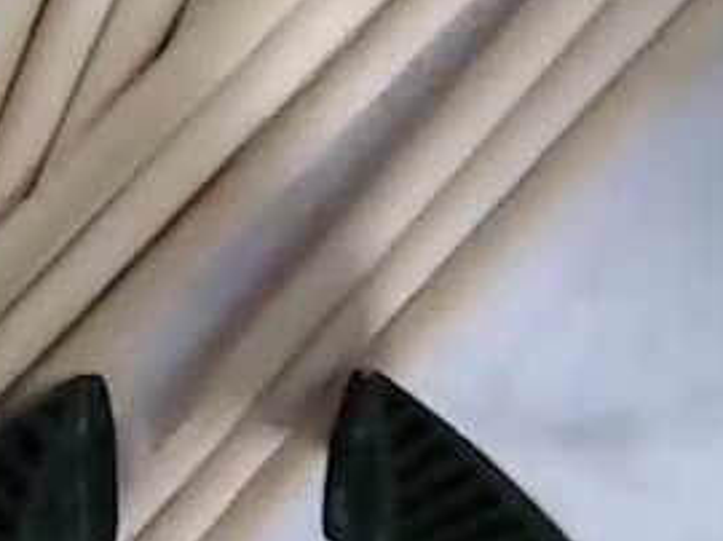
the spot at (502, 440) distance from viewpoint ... 0.164 metres
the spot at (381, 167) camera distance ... 0.148 metres
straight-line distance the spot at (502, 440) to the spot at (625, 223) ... 0.032 metres
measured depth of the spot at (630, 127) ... 0.151 metres
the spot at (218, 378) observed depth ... 0.152 metres
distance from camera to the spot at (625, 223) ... 0.156 metres
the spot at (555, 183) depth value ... 0.152 metres
